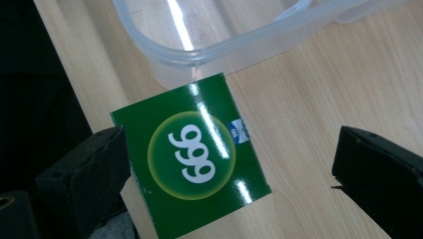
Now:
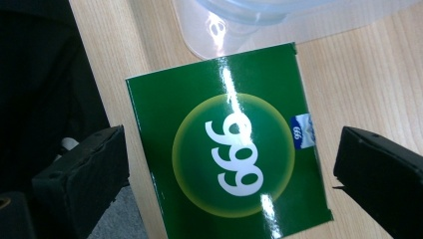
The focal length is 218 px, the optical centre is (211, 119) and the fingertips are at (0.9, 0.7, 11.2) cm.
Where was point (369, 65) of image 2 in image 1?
[302, 77]
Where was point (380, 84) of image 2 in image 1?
[314, 90]
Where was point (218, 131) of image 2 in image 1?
[177, 139]
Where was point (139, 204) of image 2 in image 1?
[133, 217]
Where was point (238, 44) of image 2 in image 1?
[190, 76]
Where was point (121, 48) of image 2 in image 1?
[104, 90]
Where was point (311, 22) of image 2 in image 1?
[250, 51]
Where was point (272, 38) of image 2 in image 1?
[222, 66]
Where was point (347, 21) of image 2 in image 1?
[278, 46]
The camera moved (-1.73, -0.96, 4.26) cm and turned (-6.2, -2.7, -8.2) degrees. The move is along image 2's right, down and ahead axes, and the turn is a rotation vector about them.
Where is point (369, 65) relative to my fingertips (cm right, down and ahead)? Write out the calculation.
Same point in image 1: (302, 77)
Lens distortion: small
Without the rotation = (302, 77) rotated by (6.2, 2.7, 8.2) degrees = (324, 66)
Parallax in x = 324 - 369 = -45 px
Pixels from centre = 324 - 211 = 113 px
Depth = (focal length * move right - pixels from centre * move ahead) / parallax = (218 * (-1.73) - 113 * 4.26) / (-45) = (-377.14 - 481.38) / (-45) = -858.52 / (-45) = 19.1 cm
Right of the camera ≈ 14.1 cm
Down from the camera ≈ -4.8 cm
From the fingertips = (right, down, depth) - fingertips = (14.1, -4.8, 19.1) - (0.9, 0.7, 11.2) = (13.2, -5.5, 7.9) cm
Between the fingers? no
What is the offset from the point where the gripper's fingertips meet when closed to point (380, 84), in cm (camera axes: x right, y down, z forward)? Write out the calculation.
Same point in image 1: (314, 90)
Lens distortion: small
Without the rotation = (314, 90) rotated by (6.2, 2.7, 8.2) degrees = (334, 81)
Parallax in x = 334 - 380 = -46 px
Pixels from centre = 334 - 211 = 123 px
Depth = (focal length * move right - pixels from centre * move ahead) / parallax = (218 * (-1.73) - 123 * 4.26) / (-46) = (-377.14 - 523.98) / (-46) = -901.12 / (-46) = 19.6 cm
Right of the camera ≈ 15.4 cm
Down from the camera ≈ -3.2 cm
From the fingertips = (right, down, depth) - fingertips = (15.4, -3.2, 19.6) - (0.9, 0.7, 11.2) = (14.5, -3.9, 8.4) cm
Between the fingers? no
